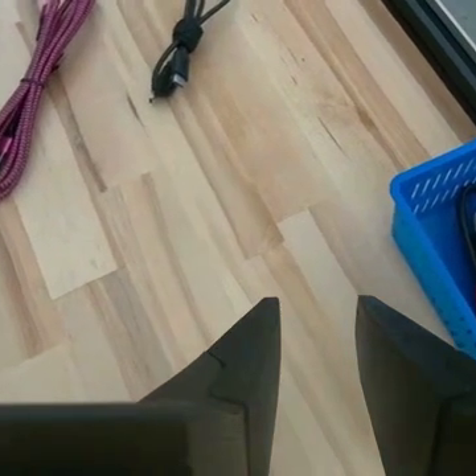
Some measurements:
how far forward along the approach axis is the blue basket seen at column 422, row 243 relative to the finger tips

98 millimeters

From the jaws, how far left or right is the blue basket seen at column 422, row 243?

right 58 millimeters

